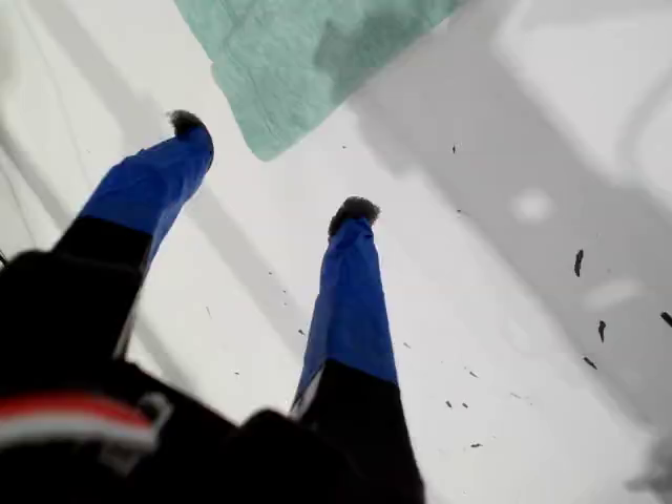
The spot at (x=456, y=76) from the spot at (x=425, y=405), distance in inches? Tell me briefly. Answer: They're about 6.5in apart.
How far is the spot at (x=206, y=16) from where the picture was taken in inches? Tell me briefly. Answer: About 9.3in from the camera.
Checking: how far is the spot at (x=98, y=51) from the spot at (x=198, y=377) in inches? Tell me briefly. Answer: Best guess: 8.6in.
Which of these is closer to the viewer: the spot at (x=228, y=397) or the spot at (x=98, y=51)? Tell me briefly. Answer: That's the spot at (x=98, y=51).
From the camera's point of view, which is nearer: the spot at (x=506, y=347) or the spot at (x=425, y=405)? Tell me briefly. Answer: The spot at (x=506, y=347) is nearer.
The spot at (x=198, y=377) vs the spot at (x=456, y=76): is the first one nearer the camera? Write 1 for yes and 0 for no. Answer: 0
